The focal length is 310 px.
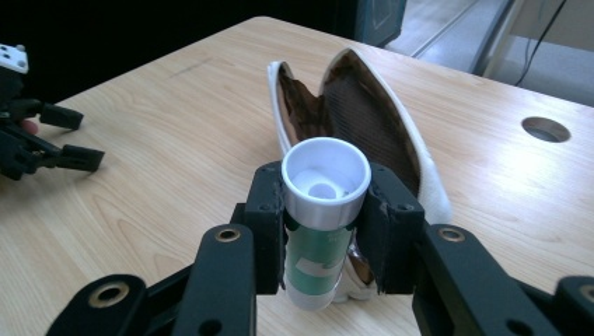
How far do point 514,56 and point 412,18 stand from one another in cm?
83.9

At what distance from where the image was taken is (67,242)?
0.271 m

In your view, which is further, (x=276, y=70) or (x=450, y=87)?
(x=450, y=87)

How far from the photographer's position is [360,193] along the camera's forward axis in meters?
0.082

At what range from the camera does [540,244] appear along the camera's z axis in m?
0.256

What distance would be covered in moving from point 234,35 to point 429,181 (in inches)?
20.52

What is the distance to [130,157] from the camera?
34.7 cm

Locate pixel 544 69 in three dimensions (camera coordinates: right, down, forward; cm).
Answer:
(140.7, -55.9, 171.4)

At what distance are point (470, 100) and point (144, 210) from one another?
41.9 centimetres

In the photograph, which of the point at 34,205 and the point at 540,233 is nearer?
the point at 540,233

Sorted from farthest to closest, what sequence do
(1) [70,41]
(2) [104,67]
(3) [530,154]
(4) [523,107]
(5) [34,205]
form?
(2) [104,67] > (1) [70,41] > (4) [523,107] > (3) [530,154] > (5) [34,205]

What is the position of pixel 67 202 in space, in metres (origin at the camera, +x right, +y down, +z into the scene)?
(-0.230, 0.035, 0.304)

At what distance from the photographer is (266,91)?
1.431 ft

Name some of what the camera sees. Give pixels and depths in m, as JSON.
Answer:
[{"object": "small upright tube", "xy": [322, 210], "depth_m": 0.082}]

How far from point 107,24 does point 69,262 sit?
29.09 inches

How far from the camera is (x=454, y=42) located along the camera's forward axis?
6.606 feet

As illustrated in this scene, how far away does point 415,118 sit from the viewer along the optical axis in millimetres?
384

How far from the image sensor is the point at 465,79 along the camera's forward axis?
447 millimetres
